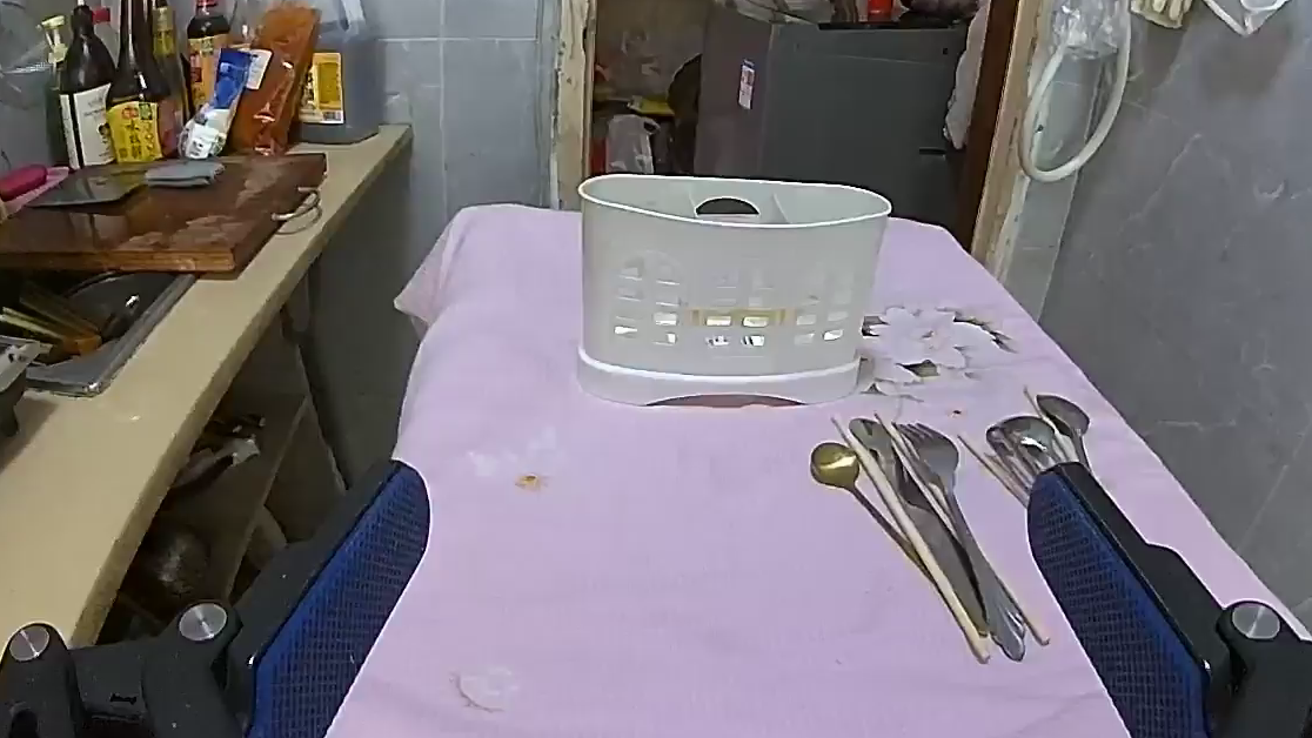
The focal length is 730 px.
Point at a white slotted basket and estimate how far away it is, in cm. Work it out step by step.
Location: (734, 299)
Edge pixels: (581, 288), (871, 296)
Size in pixels = √((871 - 581)² + (296 - 288)²) = 290 px
Physical size ≈ 17.9 cm
Distance = focal length × physical size / size in pixels = 730 × 17.9 / 290 = 45.1 cm
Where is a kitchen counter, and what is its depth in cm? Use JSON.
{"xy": [152, 417], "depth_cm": 33.7}
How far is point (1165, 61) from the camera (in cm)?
90.7
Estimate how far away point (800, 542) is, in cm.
34.3
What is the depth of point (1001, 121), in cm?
114.1
